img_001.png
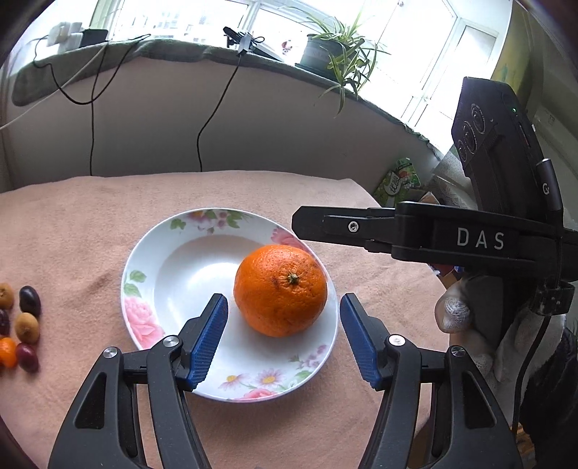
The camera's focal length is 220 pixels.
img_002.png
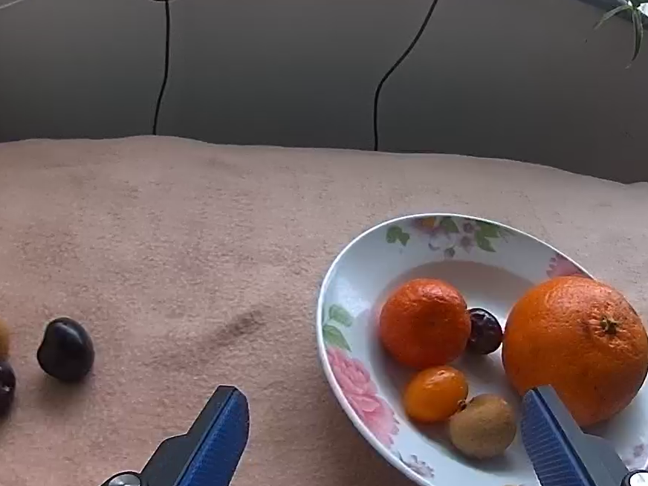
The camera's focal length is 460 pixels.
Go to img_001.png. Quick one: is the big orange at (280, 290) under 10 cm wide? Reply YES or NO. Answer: YES
